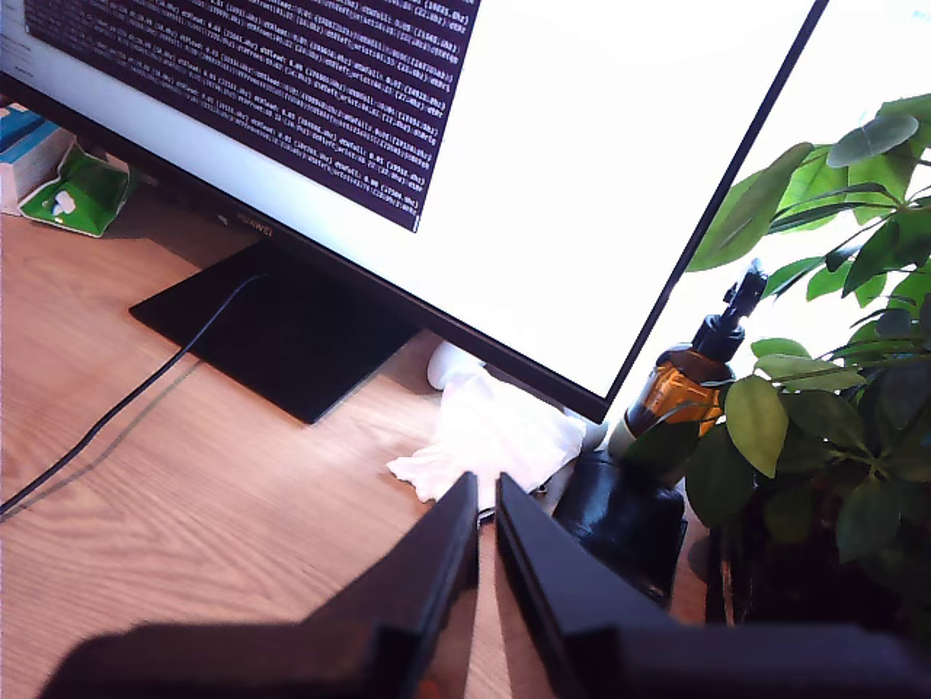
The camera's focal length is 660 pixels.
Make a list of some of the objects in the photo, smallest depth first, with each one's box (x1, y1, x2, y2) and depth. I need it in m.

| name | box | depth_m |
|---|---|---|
| computer monitor | [0, 0, 823, 419] | 0.374 |
| green potted plant | [626, 95, 931, 642] | 0.382 |
| white tissue | [387, 366, 586, 510] | 0.476 |
| amber spray bottle | [608, 259, 768, 459] | 0.483 |
| green packet | [19, 143, 138, 237] | 0.629 |

